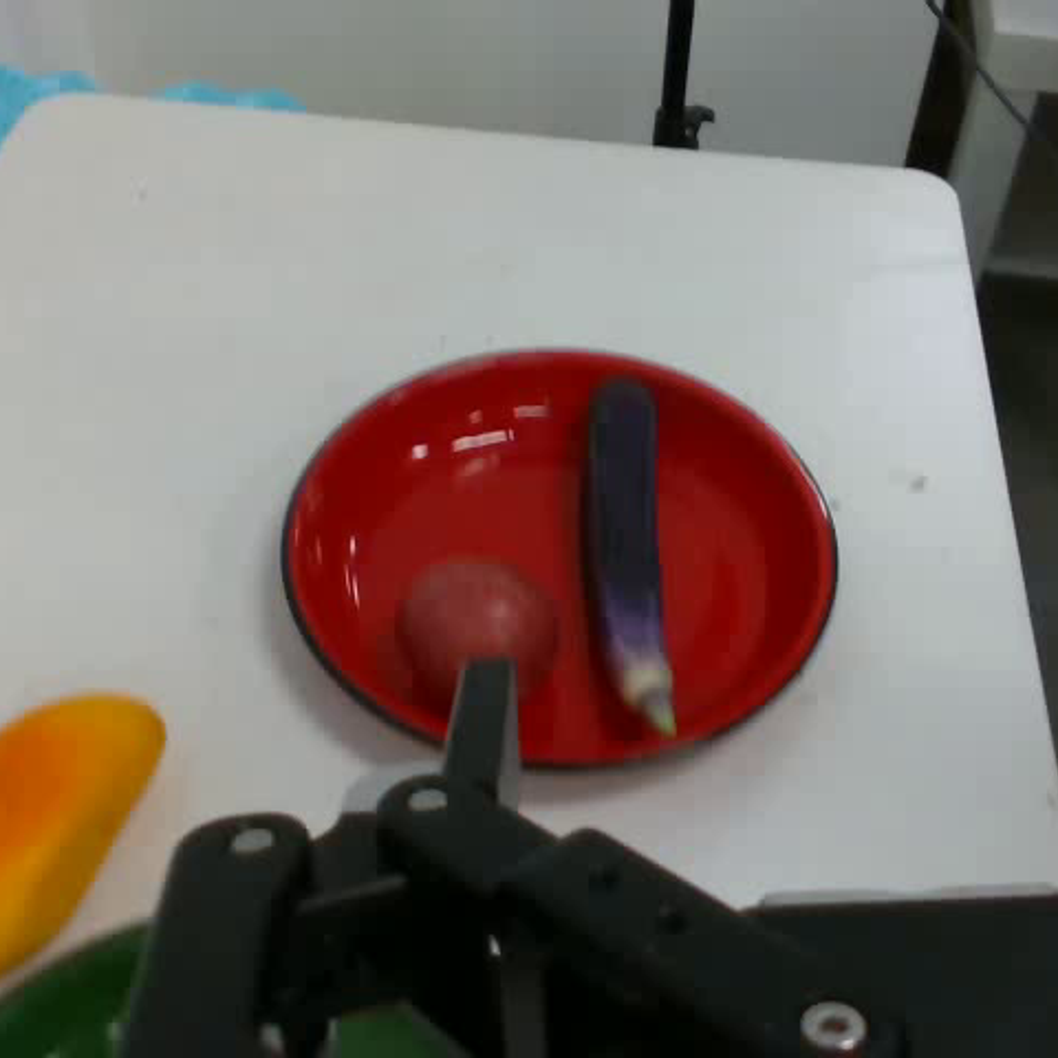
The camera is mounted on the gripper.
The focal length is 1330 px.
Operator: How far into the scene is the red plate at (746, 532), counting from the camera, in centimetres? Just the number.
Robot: 62.5
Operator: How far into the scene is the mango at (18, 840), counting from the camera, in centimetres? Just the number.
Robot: 45.7
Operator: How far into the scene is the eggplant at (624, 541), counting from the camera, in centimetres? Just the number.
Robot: 57.8
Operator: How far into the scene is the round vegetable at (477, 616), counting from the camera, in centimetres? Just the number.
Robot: 51.5
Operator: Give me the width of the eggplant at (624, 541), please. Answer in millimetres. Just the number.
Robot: 34
